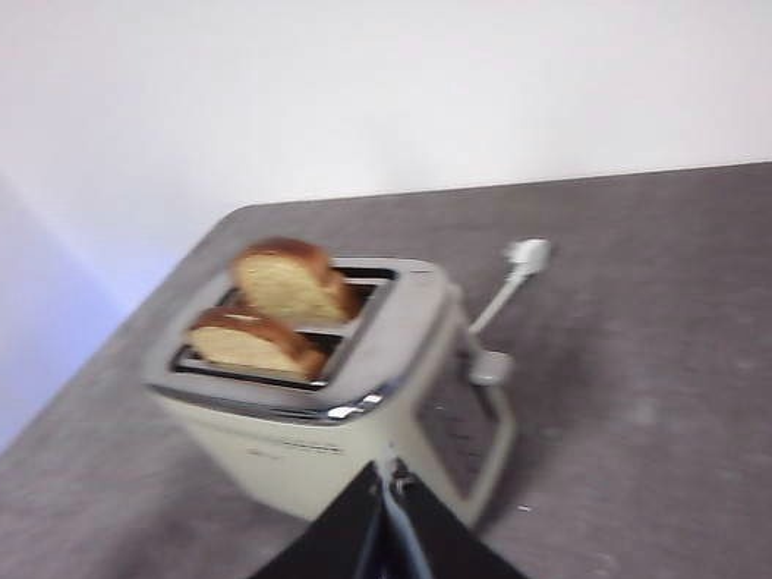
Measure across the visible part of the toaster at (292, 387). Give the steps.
Actual size ≈ 28.1 cm
Endpoints: (145, 383), (504, 393)
Apparent size = √((504 - 145)² + (393 - 383)²) = 359 px
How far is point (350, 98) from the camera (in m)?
0.88
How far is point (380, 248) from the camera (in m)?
0.87
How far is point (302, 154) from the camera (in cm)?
99.7
